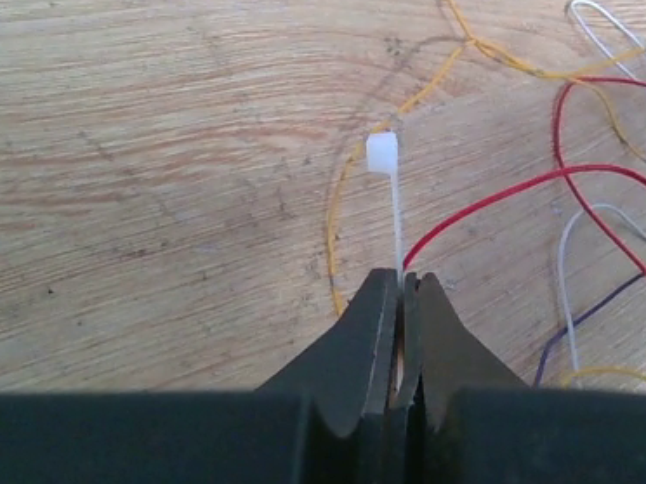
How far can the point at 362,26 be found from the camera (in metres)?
0.242

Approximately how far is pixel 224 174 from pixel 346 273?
4.7 centimetres

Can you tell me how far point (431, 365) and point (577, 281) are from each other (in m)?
0.190

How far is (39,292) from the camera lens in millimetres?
168

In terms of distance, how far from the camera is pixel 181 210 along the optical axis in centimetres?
19.0

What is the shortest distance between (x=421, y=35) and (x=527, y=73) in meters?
0.056

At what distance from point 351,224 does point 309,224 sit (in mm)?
15

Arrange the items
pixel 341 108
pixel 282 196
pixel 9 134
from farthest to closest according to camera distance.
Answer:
1. pixel 341 108
2. pixel 282 196
3. pixel 9 134

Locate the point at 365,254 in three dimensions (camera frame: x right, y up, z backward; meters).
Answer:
(0.014, -0.004, -0.215)

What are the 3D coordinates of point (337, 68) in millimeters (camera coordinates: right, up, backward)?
(5, 60, -231)

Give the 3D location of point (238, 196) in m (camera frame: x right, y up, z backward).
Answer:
(-0.024, 0.013, -0.200)

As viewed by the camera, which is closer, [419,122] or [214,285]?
[214,285]

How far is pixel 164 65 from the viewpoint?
0.200m

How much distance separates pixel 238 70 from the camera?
0.695 feet

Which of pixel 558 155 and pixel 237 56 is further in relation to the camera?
pixel 558 155

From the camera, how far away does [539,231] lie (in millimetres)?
257

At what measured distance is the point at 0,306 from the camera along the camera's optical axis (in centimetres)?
16.3

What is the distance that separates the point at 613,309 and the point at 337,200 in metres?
0.130

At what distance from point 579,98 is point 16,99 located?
228 mm

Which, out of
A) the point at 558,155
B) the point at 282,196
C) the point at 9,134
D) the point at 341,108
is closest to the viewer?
the point at 9,134

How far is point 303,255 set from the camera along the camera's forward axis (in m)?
0.204

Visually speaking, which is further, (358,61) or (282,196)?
(358,61)

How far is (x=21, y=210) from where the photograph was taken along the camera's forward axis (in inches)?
6.72
